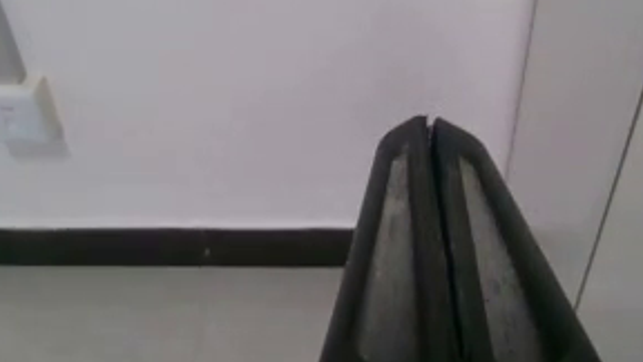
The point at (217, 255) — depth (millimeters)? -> 991 millimeters from the camera.
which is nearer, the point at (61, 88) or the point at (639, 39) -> The nearer one is the point at (639, 39).
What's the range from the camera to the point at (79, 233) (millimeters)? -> 972 millimeters from the camera.
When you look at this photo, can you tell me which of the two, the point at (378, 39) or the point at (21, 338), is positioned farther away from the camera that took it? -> That would be the point at (21, 338).
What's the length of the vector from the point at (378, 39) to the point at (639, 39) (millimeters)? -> Roughly 350 millimeters in a straight line.
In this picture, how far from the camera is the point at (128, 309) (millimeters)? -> That's 967 millimeters.
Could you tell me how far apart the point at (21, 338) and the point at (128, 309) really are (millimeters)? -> I get 135 millimeters.
